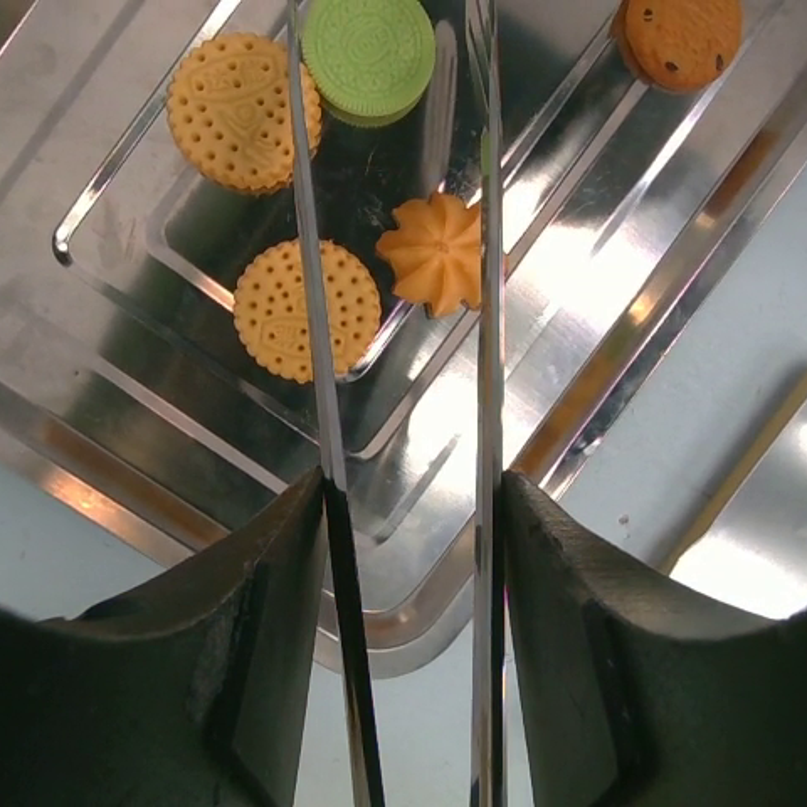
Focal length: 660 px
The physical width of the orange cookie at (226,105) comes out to 3.8 cm.
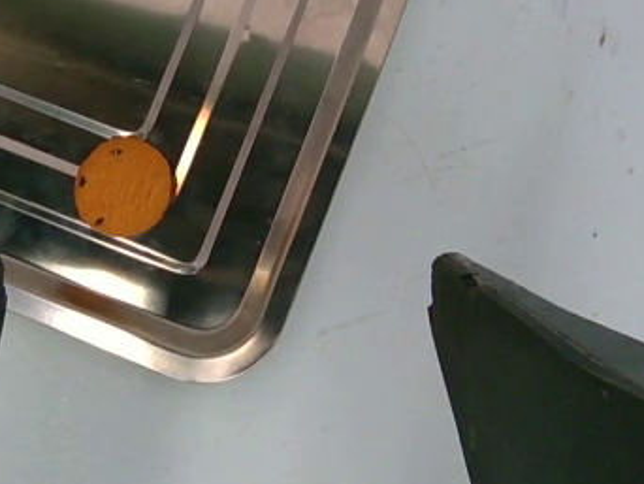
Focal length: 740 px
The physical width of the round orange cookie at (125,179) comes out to 4.1 cm.
